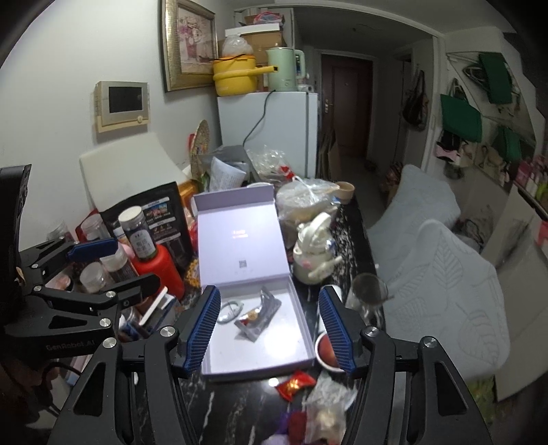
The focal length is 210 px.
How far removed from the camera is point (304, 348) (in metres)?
0.407

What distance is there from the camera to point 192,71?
0.673 m

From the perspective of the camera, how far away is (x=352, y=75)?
2675mm

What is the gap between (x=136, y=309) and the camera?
390 mm

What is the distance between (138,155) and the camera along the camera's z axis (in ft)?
1.828

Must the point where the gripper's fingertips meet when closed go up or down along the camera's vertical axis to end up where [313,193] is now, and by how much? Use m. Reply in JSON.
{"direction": "up", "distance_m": 0.146}

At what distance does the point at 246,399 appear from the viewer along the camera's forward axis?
12.69 inches

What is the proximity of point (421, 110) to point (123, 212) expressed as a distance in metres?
2.309

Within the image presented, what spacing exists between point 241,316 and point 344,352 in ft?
1.280

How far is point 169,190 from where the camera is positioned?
47.9 cm

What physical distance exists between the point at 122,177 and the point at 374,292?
2.407 feet

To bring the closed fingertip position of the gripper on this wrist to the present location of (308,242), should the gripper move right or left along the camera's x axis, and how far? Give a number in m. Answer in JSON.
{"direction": "right", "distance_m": 0.083}

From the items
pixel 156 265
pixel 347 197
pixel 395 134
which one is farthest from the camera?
pixel 395 134

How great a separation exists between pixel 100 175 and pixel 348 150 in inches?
157.57

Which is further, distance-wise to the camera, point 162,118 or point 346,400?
point 162,118

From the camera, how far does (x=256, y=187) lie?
0.571 metres

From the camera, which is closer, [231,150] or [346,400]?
[346,400]

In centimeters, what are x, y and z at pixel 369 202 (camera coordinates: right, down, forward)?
(118.9, -37.5, 230.1)

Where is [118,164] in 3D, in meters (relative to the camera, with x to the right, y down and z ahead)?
(-0.447, -0.206, 0.484)

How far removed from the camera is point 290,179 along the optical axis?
0.878 metres

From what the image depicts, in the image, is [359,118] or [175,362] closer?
[175,362]

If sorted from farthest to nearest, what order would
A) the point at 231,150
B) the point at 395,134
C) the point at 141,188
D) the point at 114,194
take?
the point at 395,134
the point at 231,150
the point at 141,188
the point at 114,194

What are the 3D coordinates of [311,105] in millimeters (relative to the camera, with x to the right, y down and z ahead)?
(204, -619, 869)

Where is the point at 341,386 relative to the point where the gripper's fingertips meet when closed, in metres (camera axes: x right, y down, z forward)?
(0.137, 0.257, 0.179)

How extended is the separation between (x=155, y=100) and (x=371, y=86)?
12.053ft

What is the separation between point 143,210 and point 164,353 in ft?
1.620

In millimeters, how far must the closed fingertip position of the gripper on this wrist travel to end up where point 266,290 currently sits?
384
